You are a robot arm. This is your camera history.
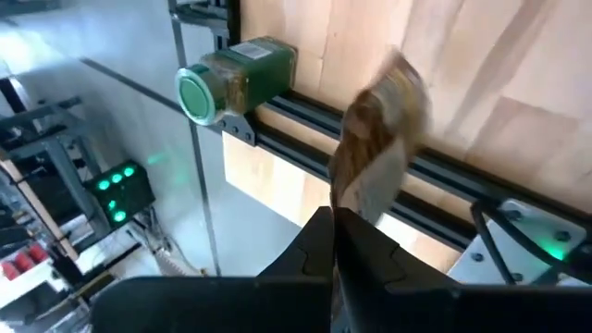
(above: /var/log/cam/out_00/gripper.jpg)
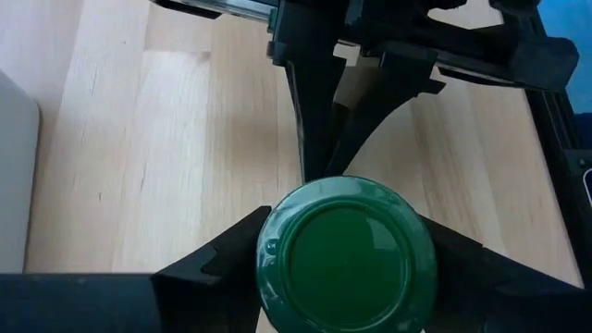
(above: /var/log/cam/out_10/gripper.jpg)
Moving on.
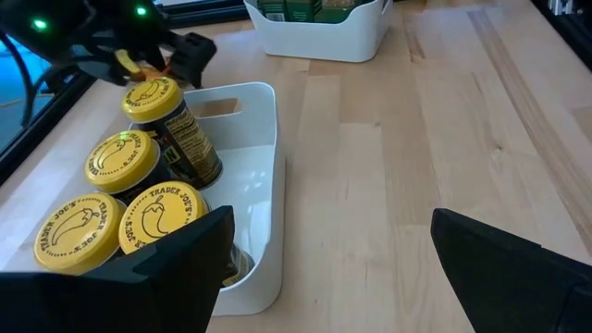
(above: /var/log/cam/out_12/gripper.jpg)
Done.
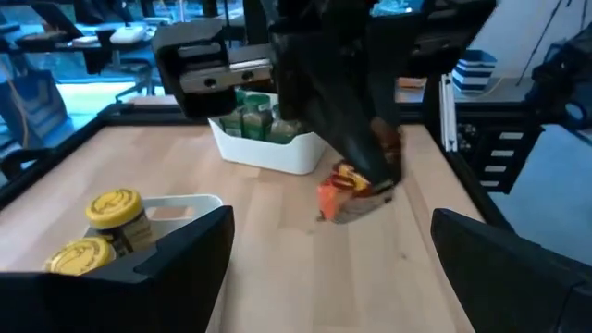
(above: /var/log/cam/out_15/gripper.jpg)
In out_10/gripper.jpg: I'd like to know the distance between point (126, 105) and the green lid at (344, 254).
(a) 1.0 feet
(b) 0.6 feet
b
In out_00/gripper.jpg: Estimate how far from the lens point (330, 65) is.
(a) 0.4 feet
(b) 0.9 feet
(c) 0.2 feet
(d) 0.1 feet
b
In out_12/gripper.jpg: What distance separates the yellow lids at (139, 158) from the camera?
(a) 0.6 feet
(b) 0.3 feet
a
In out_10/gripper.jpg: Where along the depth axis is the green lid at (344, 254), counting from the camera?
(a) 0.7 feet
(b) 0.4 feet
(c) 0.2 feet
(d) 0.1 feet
c
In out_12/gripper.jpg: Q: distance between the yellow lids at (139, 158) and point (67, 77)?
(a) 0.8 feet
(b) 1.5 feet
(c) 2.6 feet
b
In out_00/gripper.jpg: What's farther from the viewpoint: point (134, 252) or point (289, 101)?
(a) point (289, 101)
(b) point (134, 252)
b
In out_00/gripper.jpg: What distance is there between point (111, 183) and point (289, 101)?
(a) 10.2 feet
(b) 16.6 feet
a
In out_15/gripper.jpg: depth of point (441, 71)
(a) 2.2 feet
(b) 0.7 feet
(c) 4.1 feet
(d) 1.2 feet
b
